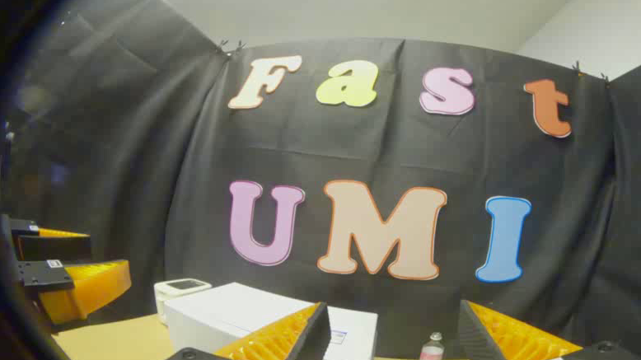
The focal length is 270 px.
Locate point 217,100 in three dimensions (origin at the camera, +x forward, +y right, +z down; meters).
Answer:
(1.146, -0.516, -0.418)

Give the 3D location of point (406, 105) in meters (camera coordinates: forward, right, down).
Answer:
(0.860, 0.288, -0.300)

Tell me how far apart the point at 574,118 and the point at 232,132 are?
136.8 centimetres

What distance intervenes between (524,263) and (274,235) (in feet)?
2.692

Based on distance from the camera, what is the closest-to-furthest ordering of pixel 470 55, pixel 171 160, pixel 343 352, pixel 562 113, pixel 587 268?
pixel 343 352
pixel 587 268
pixel 562 113
pixel 470 55
pixel 171 160

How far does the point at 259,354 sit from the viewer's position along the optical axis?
3.46 inches

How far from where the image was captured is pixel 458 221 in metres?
0.699

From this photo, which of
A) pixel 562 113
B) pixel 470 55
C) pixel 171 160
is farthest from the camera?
pixel 171 160

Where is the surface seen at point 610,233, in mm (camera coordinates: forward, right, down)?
(444, 918, 193)

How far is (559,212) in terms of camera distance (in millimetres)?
578

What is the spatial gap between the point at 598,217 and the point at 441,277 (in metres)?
0.627

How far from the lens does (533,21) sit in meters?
1.253

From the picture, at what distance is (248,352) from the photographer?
8.9 centimetres

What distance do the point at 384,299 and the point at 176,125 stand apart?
3.840ft

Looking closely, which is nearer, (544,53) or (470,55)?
(470,55)

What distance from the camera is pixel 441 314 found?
2.106 feet

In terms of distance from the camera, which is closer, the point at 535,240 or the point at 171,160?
the point at 535,240

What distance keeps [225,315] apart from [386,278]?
1.581ft

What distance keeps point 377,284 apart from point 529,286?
48.9cm

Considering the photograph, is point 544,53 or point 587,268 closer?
point 587,268

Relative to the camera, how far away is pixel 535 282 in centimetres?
54.9

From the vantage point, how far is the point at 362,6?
160.2 cm

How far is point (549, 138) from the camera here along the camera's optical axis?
646 mm
